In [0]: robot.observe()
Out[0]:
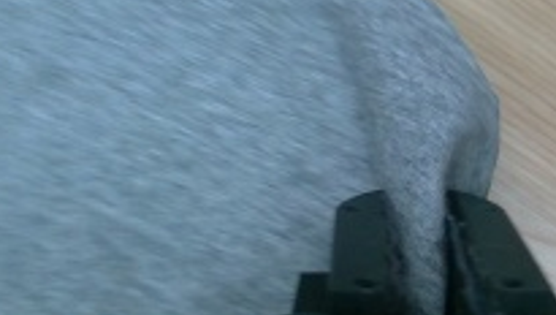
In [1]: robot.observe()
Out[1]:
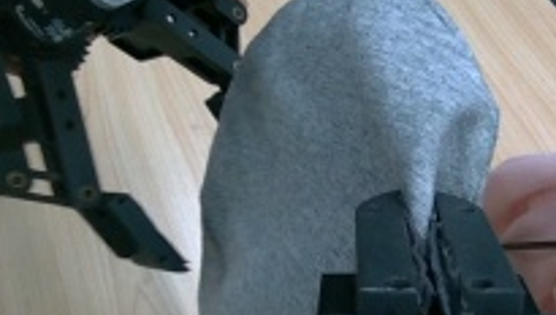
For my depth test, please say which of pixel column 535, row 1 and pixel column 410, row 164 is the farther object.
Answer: Pixel column 535, row 1
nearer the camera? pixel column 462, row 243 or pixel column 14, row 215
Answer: Pixel column 462, row 243
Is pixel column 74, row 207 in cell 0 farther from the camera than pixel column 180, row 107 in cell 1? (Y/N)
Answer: N
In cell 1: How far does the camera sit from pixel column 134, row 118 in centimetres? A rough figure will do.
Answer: 45cm
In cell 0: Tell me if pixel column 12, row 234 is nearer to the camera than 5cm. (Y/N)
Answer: N
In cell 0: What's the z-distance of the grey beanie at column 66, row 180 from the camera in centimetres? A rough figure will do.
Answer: 10cm
